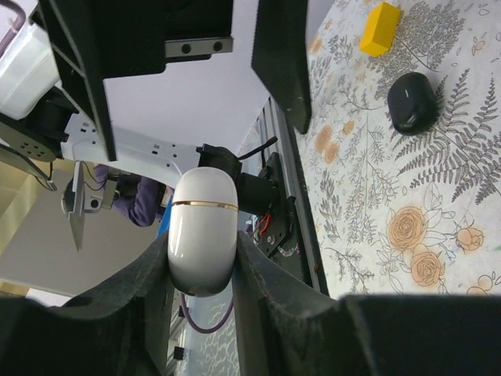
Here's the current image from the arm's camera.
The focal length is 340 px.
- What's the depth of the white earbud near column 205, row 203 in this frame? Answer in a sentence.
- The distance between the lens and the white earbud near column 205, row 203 is 10.4 centimeters.
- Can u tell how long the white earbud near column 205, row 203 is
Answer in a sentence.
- The length of the white earbud near column 205, row 203 is about 4.1 centimeters.
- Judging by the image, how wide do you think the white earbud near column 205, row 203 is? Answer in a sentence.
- To fit around the white earbud near column 205, row 203, the fingers should spread 2.1 centimeters.
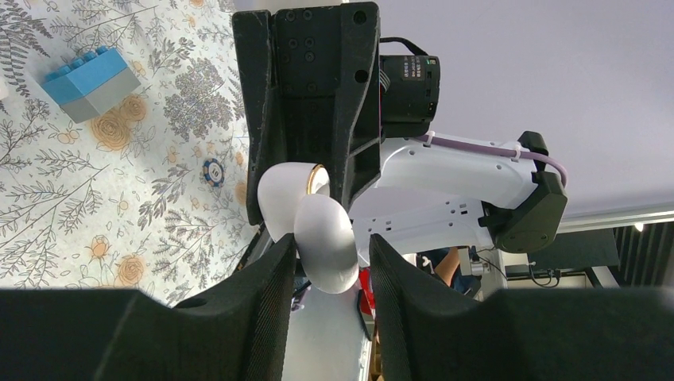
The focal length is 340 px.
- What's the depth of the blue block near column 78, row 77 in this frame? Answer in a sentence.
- The distance between the lens and the blue block near column 78, row 77 is 28.0 centimeters.
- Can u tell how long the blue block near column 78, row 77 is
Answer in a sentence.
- The length of the blue block near column 78, row 77 is about 6.9 centimeters.
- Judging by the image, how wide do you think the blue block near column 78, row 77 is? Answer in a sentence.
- To fit around the blue block near column 78, row 77, the fingers should spread 2.9 centimeters.
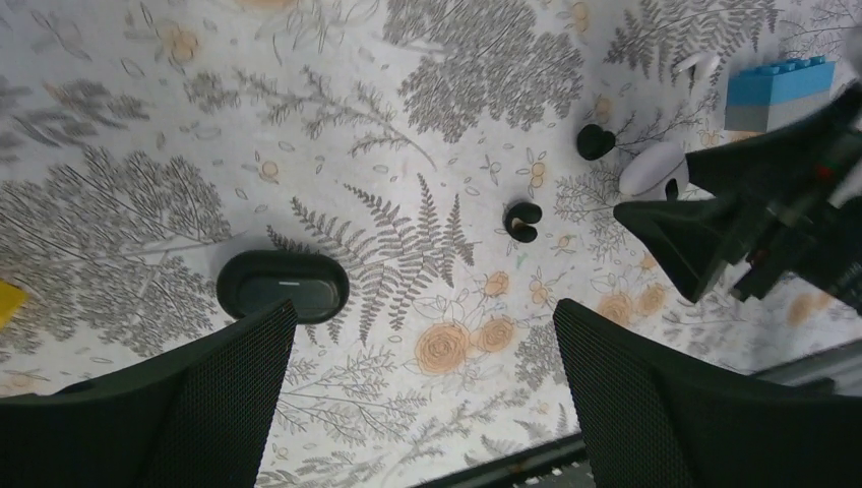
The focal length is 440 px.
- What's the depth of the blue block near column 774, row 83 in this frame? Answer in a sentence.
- The distance between the lens and the blue block near column 774, row 83 is 29.4 centimeters.
